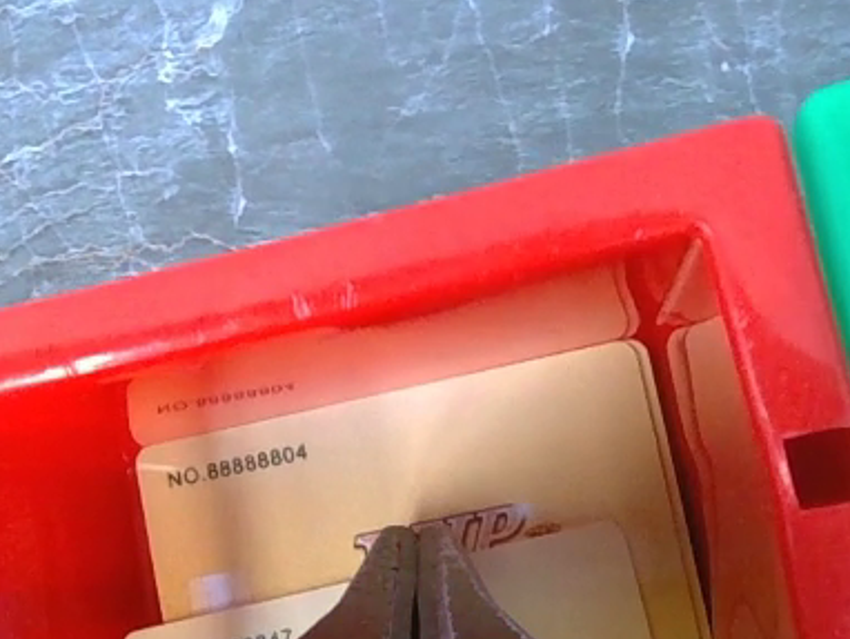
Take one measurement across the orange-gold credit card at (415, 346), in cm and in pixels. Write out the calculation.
Actual size ~ 8.3 cm
Edges: (129, 410), (631, 299)
Size in pixels = sqrt((631 - 129)**2 + (410 - 299)**2) = 514 px
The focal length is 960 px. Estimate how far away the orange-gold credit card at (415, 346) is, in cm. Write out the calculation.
Distance from the camera = focal length * actual size / size in pixels = 960 * 8.3 / 514 = 15.5 cm
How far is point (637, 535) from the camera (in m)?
0.151
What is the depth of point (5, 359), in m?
0.104
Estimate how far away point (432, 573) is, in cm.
11.9
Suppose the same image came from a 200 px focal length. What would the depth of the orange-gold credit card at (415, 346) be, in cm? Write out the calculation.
Distance from the camera = focal length * actual size / size in pixels = 200 * 8.3 / 514 = 3.2 cm
